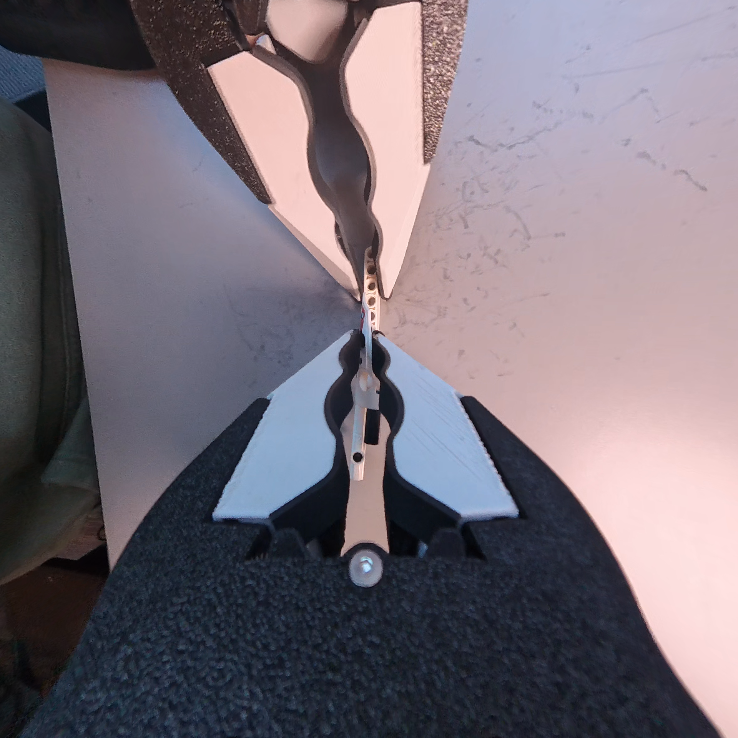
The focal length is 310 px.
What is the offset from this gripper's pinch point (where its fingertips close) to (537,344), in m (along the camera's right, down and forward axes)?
(0.085, 0.002, 0.004)

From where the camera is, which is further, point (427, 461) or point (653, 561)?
point (653, 561)

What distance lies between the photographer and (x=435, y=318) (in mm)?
165

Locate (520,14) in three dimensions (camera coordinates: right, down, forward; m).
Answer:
(0.071, -0.165, 0.145)

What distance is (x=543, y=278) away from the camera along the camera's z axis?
0.153 metres

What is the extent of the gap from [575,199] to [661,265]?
0.162ft

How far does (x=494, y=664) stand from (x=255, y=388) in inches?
6.87

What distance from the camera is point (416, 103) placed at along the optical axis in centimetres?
10.4

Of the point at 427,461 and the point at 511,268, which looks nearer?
the point at 427,461

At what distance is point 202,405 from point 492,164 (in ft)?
0.704

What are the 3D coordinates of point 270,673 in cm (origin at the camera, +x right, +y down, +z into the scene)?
(-1.3, 4.0, 4.1)

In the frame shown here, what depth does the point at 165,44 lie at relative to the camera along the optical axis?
8.9 centimetres

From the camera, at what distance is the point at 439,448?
0.079m

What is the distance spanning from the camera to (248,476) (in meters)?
0.071

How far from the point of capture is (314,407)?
9.1 centimetres

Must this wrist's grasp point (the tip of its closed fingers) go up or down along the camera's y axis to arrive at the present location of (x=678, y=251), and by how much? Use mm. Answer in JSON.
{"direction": "up", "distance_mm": 39}

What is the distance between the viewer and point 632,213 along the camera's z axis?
0.143m

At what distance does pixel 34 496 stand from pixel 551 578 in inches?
11.97

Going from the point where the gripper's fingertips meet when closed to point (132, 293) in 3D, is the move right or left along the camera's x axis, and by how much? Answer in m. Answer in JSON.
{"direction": "left", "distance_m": 0.155}

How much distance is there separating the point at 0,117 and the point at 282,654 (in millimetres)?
335

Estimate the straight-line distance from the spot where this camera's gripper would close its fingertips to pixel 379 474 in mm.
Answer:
80

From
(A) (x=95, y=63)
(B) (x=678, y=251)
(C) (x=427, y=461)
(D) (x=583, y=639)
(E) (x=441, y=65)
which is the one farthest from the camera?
(A) (x=95, y=63)

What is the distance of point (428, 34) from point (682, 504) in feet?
0.719

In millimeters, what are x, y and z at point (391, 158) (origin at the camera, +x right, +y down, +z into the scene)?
(8, -78, 115)

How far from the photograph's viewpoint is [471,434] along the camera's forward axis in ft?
0.273

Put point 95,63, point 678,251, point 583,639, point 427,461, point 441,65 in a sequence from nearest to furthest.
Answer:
point 583,639 → point 427,461 → point 441,65 → point 678,251 → point 95,63

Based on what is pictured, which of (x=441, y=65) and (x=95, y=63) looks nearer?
(x=441, y=65)
